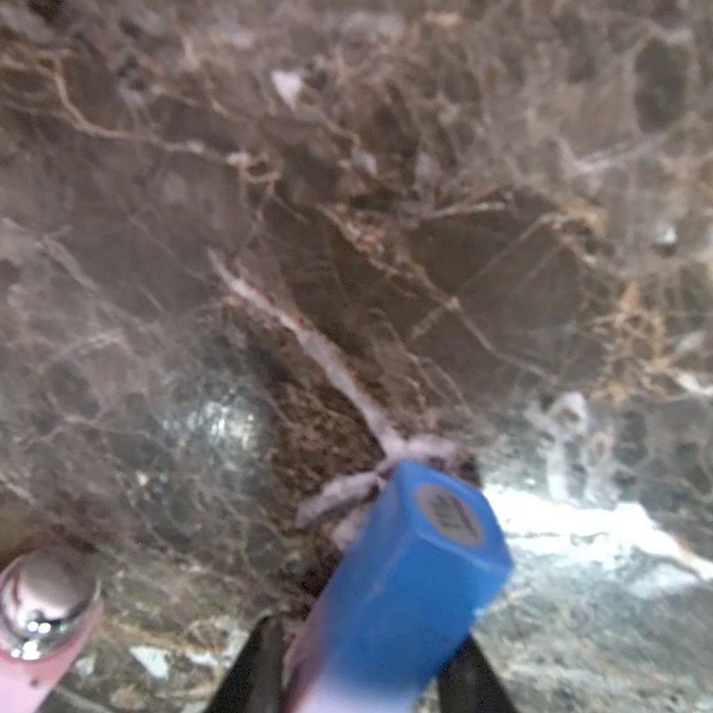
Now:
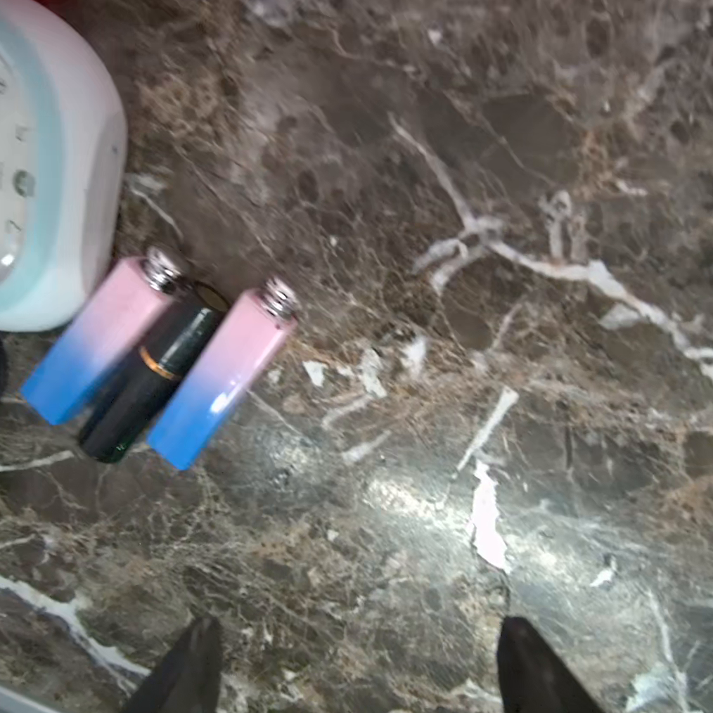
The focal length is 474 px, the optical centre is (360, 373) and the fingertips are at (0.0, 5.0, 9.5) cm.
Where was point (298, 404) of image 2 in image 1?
[134, 699]
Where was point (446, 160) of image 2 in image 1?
[341, 341]
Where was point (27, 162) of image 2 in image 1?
out of view
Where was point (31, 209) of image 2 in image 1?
out of view
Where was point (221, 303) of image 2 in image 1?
out of view
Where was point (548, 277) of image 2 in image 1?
[542, 527]
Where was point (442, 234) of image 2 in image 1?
[345, 466]
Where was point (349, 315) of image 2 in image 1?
[194, 585]
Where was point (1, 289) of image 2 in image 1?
out of view
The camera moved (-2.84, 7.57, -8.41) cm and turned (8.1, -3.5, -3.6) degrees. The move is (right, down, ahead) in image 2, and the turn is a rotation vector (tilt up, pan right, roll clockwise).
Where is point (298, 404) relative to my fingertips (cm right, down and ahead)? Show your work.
Same point in image 1: (134, 699)
Lens distortion: small
Without the rotation = (134, 699) rotated by (-8.1, 3.5, 3.6) degrees = (122, 781)
Disparity in y = 781 - 404 = 377 px
Pixels from centre = 781 - 373 = 408 px
Depth = (focal length · move down - pixels from centre · move ahead) / disparity = (474 · 7.57 - 408 · (-8.41)) / 377 = (3588.18 - (-3431.28)) / 377 = 7019.46 / 377 = 18.6 cm
Right of the camera = (x - centre x) · depth / focal length = (298 - 360) · 18.6 / 474 = -2.4 cm
Down from the camera = (y - centre y) · depth / focal length = (404 - 373) · 18.6 / 474 = 1.2 cm
Offset = (right, down, depth) - fingertips = (-2.4, 1.2, 18.6) - (0.0, 5.0, 9.5) = (-2.4, -3.8, 9.1) cm
Between the fingers? no
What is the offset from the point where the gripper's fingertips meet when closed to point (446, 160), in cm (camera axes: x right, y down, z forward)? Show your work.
Same point in image 1: (341, 341)
Lens distortion: small
Without the rotation = (341, 341) rotated by (-8.1, 3.5, 3.6) degrees = (370, 408)
Disparity in y = 408 - 160 = 248 px
Pixels from centre = 408 - 373 = 35 px
Depth = (focal length · move down - pixels from centre · move ahead) / disparity = (474 · 7.57 - 35 · (-8.41)) / 248 = (3588.18 - (-294.35)) / 248 = 3882.53 / 248 = 15.7 cm
Right of the camera ≈ 2.8 cm
Down from the camera ≈ -6.6 cm
Offset = (right, down, depth) - fingertips = (2.8, -6.6, 15.7) - (0.0, 5.0, 9.5) = (2.8, -11.6, 6.2) cm
Between the fingers? no
